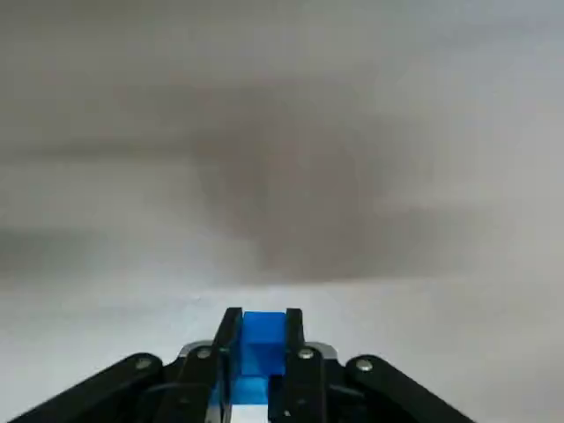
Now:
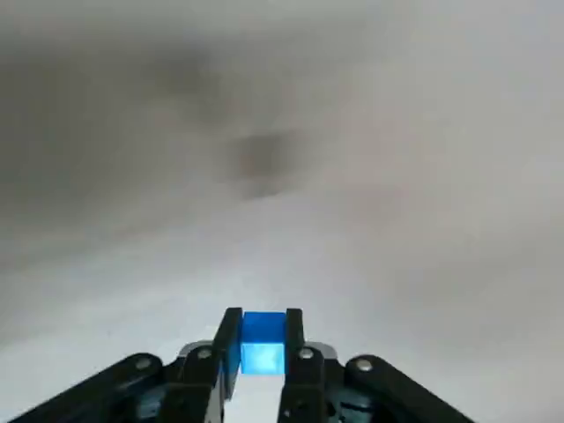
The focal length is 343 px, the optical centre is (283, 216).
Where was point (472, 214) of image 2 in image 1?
[428, 381]
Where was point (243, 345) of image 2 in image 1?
moved
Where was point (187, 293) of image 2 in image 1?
hidden
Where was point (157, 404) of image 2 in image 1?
on the gripper
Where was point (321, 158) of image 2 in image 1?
hidden
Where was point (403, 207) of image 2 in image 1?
hidden
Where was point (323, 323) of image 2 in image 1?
out of view
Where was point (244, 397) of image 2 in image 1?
out of view
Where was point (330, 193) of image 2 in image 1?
hidden
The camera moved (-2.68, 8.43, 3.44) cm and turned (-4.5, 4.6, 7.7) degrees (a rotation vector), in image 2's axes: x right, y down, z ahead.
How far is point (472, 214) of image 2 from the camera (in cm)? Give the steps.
In image 1: (428, 381)
Lens distortion: small
With the camera's turn undone = (428, 381) rotated by (4.5, -4.6, -7.7) degrees = (410, 327)
Parallax in y = 327 - 214 = 113 px
Pixels from centre = 327 - 216 = 111 px
Depth = (focal length * move down - pixels from centre * move ahead) / parallax = (343 * 8.43 - 111 * 3.44) / 113 = (2891.49 - 381.84) / 113 = 2509.65 / 113 = 22.2 cm
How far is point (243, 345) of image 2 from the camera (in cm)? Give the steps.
In image 1: it moved, so can't triangulate
Depth: about 13.1 cm
